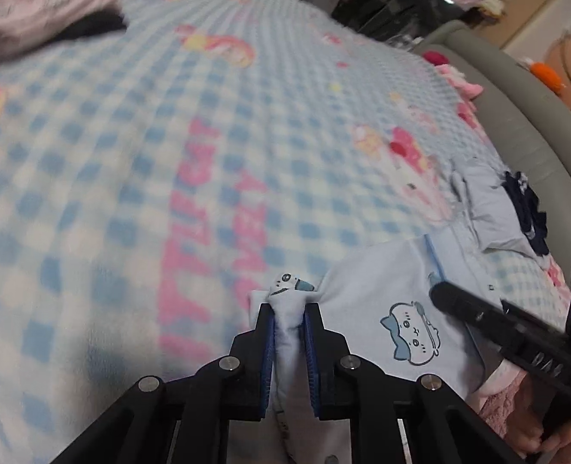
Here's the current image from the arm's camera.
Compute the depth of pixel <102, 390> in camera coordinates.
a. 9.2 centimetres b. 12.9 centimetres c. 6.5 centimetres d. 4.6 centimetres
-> c
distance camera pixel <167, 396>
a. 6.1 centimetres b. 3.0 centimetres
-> a
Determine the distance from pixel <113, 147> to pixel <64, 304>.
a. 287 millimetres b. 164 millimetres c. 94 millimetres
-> c
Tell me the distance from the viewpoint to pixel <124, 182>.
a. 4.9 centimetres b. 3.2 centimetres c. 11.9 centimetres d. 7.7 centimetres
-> c
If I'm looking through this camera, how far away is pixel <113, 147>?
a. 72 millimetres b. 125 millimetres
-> b
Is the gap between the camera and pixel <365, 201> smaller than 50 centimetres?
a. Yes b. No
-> a
